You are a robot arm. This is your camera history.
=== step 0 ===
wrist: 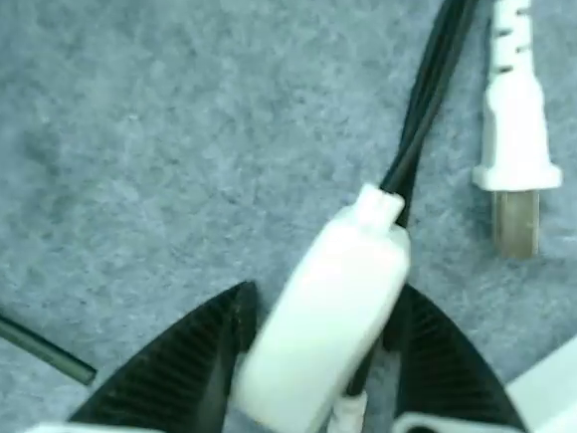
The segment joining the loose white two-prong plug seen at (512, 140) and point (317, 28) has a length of 5.5 centimetres.
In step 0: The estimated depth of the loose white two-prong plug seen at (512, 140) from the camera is 10.4 centimetres.
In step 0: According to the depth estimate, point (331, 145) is 12.3 centimetres from the camera.
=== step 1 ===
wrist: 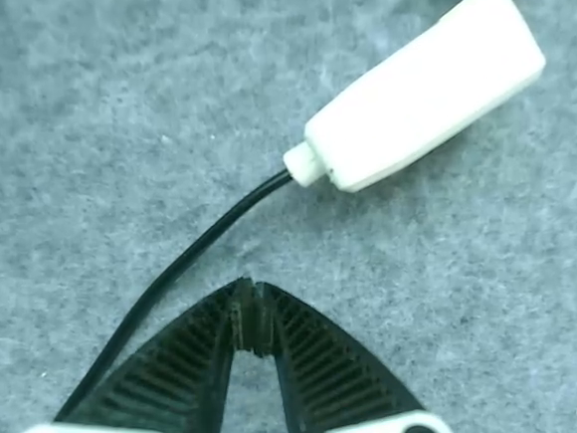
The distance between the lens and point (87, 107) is 12.2 centimetres.
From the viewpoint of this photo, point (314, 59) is 11.7 centimetres away.
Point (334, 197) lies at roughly 12.4 centimetres from the camera.
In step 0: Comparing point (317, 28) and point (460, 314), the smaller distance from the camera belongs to point (317, 28).
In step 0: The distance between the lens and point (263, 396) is 10.6 centimetres.
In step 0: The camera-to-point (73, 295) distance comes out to 14.2 centimetres.
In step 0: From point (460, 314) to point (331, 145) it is 6.4 centimetres.
